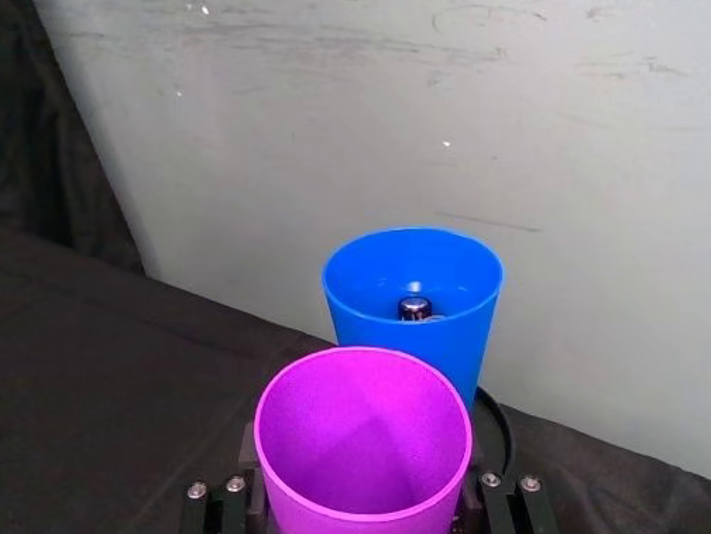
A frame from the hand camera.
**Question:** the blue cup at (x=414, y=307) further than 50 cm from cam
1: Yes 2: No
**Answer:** 2

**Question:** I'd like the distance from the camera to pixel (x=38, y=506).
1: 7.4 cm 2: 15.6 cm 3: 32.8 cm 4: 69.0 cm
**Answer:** 3

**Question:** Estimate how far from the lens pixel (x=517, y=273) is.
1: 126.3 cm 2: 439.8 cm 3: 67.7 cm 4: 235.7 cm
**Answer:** 3

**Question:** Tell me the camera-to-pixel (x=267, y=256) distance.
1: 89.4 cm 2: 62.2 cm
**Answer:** 1

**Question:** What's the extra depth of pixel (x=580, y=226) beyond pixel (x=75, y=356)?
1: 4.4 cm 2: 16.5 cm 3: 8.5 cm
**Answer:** 2

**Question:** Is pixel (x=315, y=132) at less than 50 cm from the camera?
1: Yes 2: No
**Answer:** 2

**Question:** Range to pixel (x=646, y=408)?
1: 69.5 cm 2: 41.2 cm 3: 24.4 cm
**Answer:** 1

